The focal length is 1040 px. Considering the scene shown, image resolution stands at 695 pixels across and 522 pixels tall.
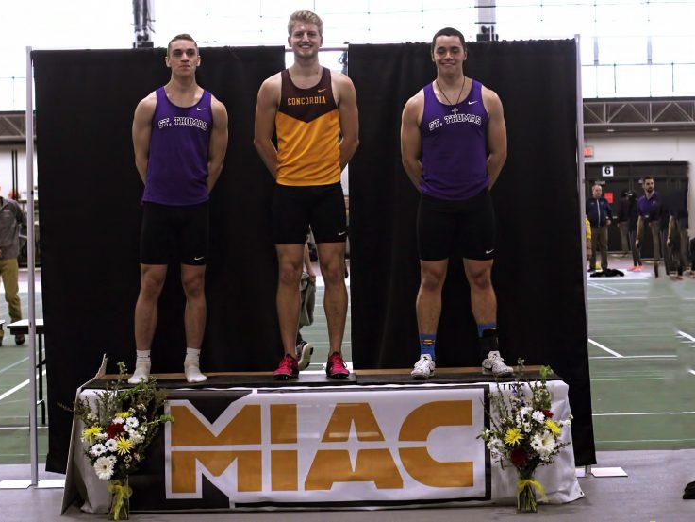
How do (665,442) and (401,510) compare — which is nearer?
(401,510)

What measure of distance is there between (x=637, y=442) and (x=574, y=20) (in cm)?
2064

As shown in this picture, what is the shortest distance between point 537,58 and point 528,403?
2120 millimetres

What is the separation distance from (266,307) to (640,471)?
2.49m

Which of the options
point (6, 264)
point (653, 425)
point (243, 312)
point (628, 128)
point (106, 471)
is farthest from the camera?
point (628, 128)

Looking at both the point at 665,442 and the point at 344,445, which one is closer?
the point at 344,445

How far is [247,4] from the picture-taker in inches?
931

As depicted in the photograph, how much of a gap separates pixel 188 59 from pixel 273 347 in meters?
1.80

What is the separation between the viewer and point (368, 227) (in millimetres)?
6406

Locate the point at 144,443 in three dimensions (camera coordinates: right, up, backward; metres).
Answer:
(-1.08, -0.97, -5.55)

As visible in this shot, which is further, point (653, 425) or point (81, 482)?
point (653, 425)

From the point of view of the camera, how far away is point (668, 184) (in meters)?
32.6

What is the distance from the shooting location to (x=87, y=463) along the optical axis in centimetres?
575

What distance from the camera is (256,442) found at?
5739mm

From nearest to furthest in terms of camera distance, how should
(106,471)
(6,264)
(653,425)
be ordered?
(106,471) < (653,425) < (6,264)

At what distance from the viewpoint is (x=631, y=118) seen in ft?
98.8

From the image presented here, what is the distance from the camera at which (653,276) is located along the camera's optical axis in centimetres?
2264

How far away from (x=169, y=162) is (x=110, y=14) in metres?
17.6

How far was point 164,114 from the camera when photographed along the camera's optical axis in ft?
19.7

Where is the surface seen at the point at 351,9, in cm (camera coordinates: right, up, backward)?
(9, 587, -2434)

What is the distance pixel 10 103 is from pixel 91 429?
25.7 metres

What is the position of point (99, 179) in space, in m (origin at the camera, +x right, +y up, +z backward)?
(-1.50, 0.49, -6.31)

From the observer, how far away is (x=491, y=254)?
6.18 meters
